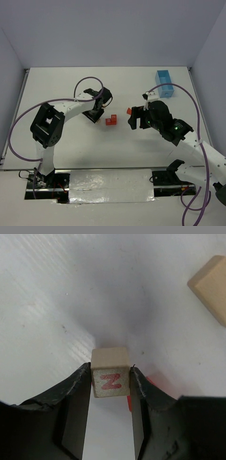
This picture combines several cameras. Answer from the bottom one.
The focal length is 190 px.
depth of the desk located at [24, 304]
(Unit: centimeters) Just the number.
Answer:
15.3
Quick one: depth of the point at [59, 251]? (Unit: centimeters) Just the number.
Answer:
13.6
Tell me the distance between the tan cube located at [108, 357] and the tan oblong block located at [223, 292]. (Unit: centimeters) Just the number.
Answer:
10.4
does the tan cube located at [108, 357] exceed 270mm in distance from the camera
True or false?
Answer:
False
